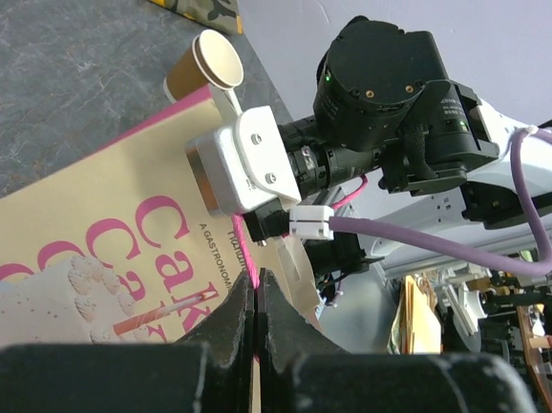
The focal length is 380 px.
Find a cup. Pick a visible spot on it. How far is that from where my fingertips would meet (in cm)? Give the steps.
Where the fingertips would meet: at (256, 277), depth ≈ 14.9 cm
Cup: at (211, 61), depth ≈ 52.7 cm
Forward = object depth − fingertip depth = 52.7 − 14.9 = 37.8 cm
Right of the fingertips ≈ -6.8 cm
Down from the fingertips ≈ -25.8 cm
Straight-line distance = √(forward² + right² + down²) = √(37.8² + (-6.8)² + (-25.8)²) = 46.3 cm
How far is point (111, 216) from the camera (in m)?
0.234
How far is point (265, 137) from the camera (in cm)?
18.1
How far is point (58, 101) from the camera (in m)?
0.444
